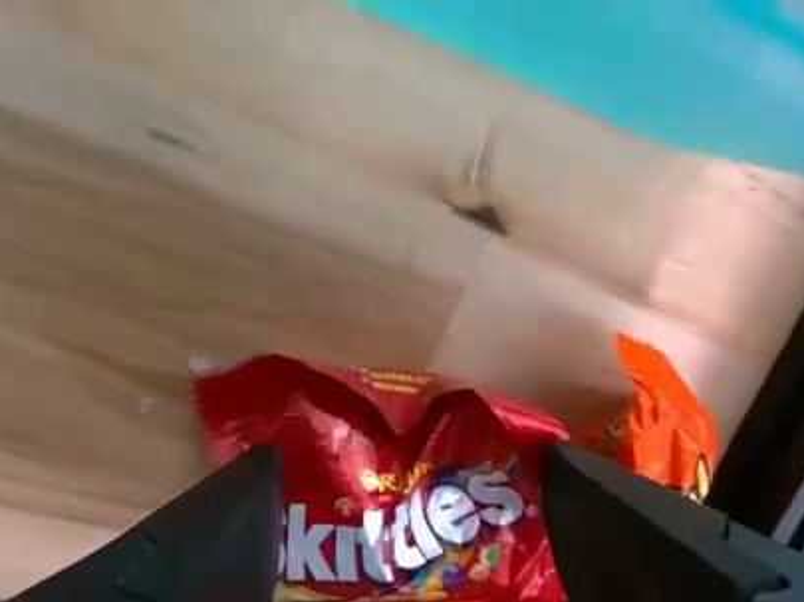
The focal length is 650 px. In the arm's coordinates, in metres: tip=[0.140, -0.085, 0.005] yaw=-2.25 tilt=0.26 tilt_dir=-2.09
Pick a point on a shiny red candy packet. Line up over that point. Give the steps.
Shiny red candy packet: pixel (411, 450)
Going straight down, the gripper lands at: (415, 459)
Error right in the image ~ 0.000 m
Error up in the image ~ 0.001 m
Image right, in the arm's axes = (cos(yaw), sin(yaw)) = (cos(-2.25), sin(-2.25)) = (-0.628, -0.778)
Image up, in the arm's axes = (-sin(yaw), cos(yaw)) = (0.778, -0.628)
Move = error right * image right + error up * image up = 0.000 * (-0.628, -0.778) + 0.001 * (0.778, -0.628) = (0.001, -0.001) m
Goal = tip + move = (0.140, -0.085) + (0.001, -0.001) = (0.141, -0.086) m
Length of the move = sqrt(0.001**2 + (-0.001)**2) = 0.001 m
Lined up before the move (within 0.02 m)? 0.001 < 0.02, so yes
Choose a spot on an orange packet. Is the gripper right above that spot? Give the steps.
Orange packet: pixel (662, 438)
Going straight down, the gripper lands at: (415, 459)
Error right in the image ~ 0.050 m
Error up in the image ~ -0.002 m
Image right, in the arm's axes = (cos(yaw), sin(yaw)) = (cos(-2.25), sin(-2.25)) = (-0.628, -0.778)
Image up, in the arm's axes = (-sin(yaw), cos(yaw)) = (0.778, -0.628)
Move = error right * image right + error up * image up = 0.050 * (-0.628, -0.778) + (-0.002) * (0.778, -0.628) = (-0.033, -0.038) m
Goal = tip + move = (0.140, -0.085) + (-0.033, -0.038) = (0.107, -0.123) m
Length of the move = sqrt((-0.033)**2 + (-0.038)**2) = 0.050 m
Lined up (within 0.02 m)? 0.050 >= 0.02, so no
